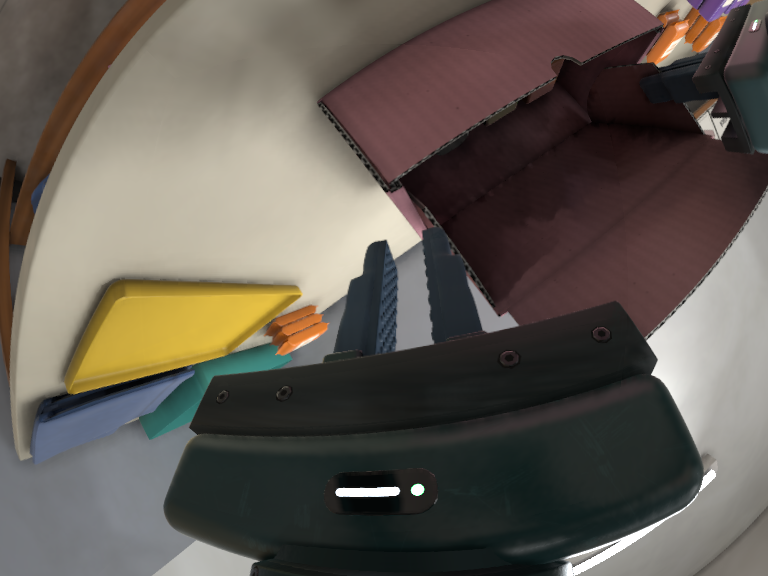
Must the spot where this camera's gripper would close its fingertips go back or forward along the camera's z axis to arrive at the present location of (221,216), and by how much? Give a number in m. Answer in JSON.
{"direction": "forward", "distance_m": 0.046}

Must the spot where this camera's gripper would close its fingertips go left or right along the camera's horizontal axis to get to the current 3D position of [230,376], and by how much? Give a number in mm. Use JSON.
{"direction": "left", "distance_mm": 56}

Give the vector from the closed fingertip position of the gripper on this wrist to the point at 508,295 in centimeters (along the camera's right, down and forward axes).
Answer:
(5.7, 2.2, 1.2)

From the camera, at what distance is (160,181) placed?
13.1 centimetres

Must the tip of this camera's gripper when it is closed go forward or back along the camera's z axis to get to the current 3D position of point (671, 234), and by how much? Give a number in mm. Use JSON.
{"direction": "back", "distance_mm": 44}

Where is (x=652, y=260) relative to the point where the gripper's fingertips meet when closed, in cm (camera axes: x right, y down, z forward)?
(11.6, 0.5, -4.2)

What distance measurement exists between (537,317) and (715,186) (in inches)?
5.59

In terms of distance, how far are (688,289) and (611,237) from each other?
5.9 centimetres

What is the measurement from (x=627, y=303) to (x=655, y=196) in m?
0.087

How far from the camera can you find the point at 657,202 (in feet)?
0.414

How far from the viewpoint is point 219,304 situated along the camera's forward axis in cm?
31.8

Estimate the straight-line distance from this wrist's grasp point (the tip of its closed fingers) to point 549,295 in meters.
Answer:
0.075

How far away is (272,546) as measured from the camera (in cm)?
3.8

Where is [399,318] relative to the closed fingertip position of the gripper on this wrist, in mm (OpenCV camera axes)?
(24, 90, 576)

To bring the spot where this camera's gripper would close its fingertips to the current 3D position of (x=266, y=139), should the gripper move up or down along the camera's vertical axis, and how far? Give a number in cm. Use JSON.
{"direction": "up", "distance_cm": 7.0}

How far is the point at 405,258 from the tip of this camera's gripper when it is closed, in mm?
575

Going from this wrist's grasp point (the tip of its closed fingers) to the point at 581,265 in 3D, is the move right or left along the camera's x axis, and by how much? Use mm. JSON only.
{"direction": "right", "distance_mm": 92}

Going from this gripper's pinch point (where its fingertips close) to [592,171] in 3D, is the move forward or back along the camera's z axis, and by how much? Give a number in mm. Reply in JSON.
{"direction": "forward", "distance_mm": 40}

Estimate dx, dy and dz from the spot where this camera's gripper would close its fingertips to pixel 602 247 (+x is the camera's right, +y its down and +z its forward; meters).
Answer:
(0.105, -0.004, -0.013)

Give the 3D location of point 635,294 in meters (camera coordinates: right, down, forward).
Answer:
(0.111, 0.003, 0.106)
